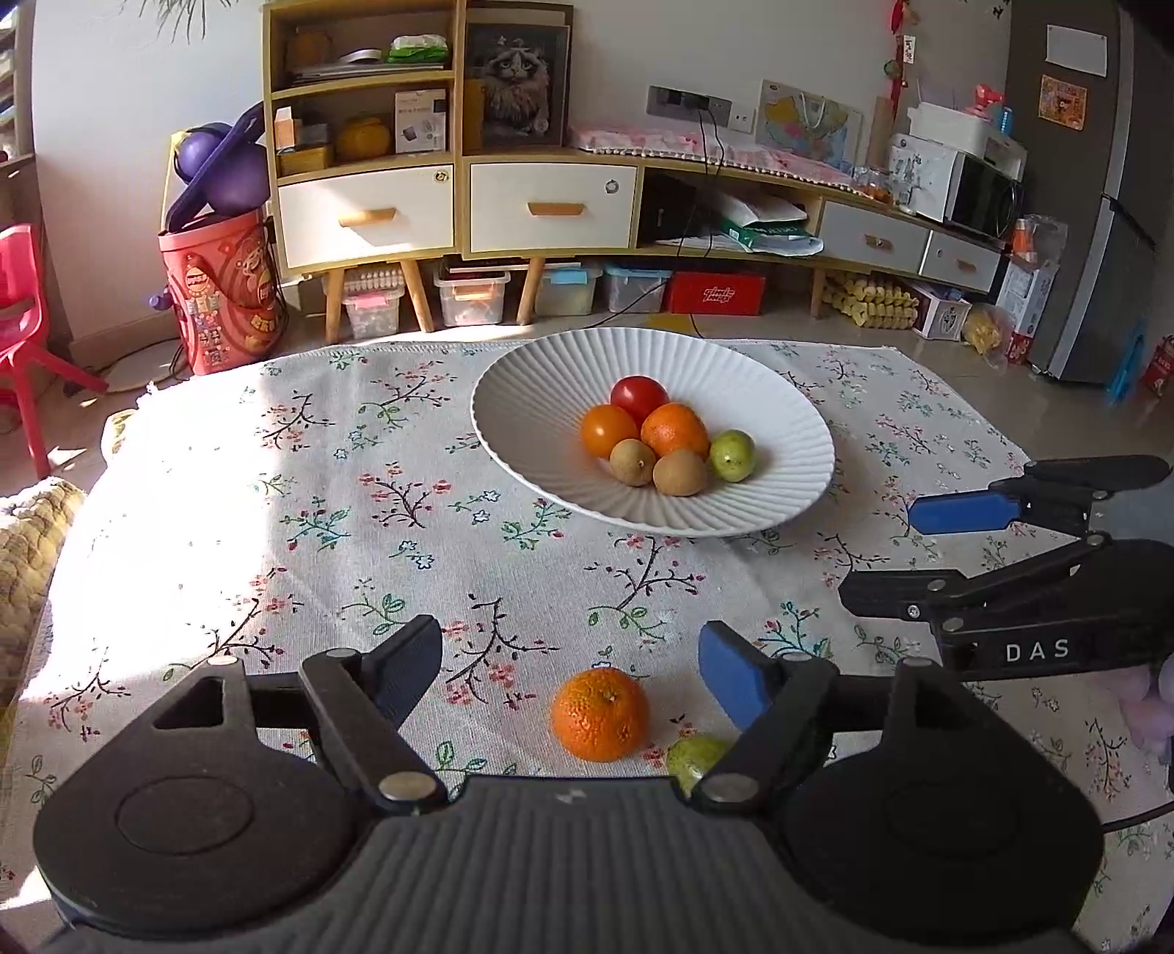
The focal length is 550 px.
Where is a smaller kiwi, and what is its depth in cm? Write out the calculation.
Position in the image: (679, 475)
Endpoints: (653, 472), (706, 472)
Apparent span = 706 - 653 = 53 px
Physical span ≈ 2.8 cm
Distance = focal length × physical span / apparent span = 550 × 2.8 / 53 = 29.1 cm
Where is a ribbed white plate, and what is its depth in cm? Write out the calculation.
Position in the image: (532, 398)
Endpoints: (473, 392), (833, 469)
Apparent span = √((833 - 473)² + (469 - 392)²) = 368 px
Physical span ≈ 20.2 cm
Distance = focal length × physical span / apparent span = 550 × 20.2 / 368 = 30.2 cm
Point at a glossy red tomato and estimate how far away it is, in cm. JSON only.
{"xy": [637, 392], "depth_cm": 31.5}
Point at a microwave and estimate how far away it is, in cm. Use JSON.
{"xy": [960, 190], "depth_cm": 113.4}
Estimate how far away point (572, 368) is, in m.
0.35
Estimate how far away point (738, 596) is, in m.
0.25
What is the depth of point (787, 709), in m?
0.08
